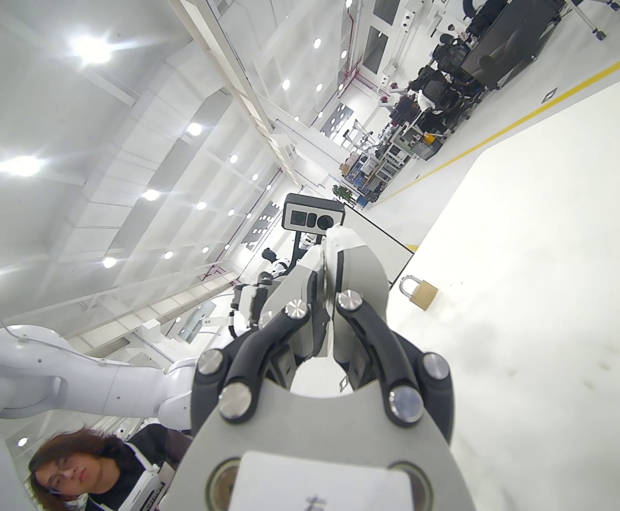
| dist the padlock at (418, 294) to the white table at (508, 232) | 6 inches |
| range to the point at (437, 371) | 3 inches |
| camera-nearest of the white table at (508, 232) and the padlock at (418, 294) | The white table |
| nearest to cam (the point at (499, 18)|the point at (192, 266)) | The point at (499, 18) |
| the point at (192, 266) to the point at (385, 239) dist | 203 inches |
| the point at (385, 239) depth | 93 inches |
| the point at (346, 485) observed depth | 2 inches |
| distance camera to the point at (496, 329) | 10 inches |
